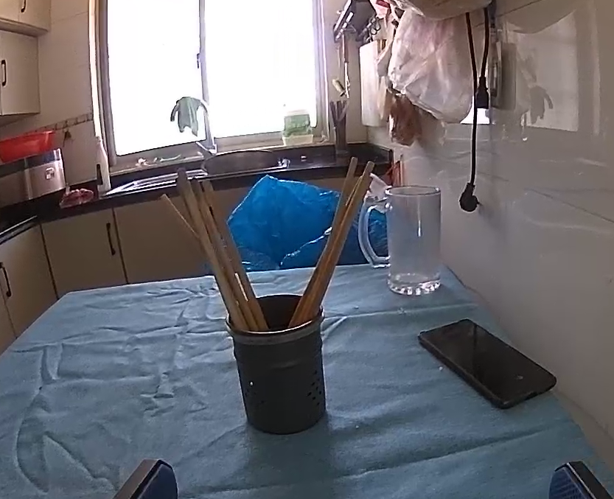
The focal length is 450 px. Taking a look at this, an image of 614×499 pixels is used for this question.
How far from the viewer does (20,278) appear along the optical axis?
1.481 metres

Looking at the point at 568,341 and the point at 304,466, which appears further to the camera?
the point at 568,341

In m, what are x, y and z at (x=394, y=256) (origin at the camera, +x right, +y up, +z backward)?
(0.128, -0.009, -0.657)

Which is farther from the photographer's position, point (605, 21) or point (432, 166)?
point (432, 166)

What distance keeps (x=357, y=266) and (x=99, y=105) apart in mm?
1952

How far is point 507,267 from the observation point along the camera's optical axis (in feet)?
2.406

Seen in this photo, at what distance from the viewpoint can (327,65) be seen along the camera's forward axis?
207.7cm

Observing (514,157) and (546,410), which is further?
(514,157)

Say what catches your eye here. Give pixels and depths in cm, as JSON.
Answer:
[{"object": "thin wooden chopsticks", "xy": [224, 258], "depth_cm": 37.9}, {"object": "dark perforated cylindrical holder", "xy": [284, 372], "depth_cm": 35.1}, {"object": "black phone", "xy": [486, 363], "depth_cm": 43.3}]

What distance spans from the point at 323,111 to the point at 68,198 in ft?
4.167

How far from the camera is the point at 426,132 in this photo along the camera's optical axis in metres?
1.178

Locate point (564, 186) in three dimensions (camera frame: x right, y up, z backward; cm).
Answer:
(34.0, 9.8, -53.5)

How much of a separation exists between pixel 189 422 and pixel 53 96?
89.47 inches

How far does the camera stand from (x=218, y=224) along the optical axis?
388 millimetres

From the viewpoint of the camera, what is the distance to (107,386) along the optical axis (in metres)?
0.460

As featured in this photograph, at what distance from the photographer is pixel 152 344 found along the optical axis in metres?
0.553

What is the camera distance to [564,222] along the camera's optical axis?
0.545m

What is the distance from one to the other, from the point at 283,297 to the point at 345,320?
183mm
